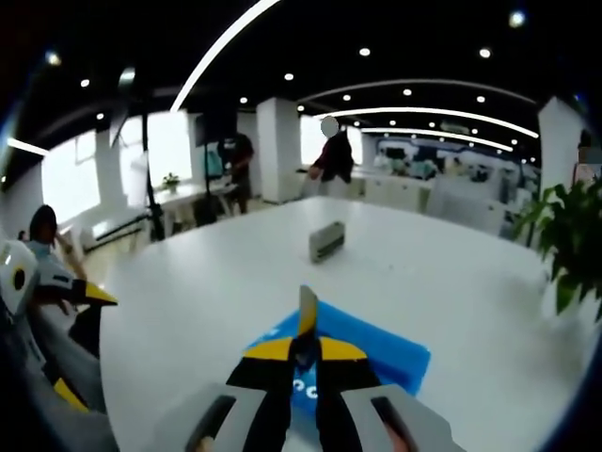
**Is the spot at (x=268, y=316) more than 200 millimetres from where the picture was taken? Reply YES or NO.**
YES

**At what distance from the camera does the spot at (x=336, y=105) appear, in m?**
4.156 metres

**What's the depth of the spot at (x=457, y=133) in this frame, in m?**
3.327 metres

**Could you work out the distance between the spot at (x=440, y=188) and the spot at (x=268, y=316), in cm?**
144.2 centimetres

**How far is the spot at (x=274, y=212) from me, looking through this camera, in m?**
0.906 metres

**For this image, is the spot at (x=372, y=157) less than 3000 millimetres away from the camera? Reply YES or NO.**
NO

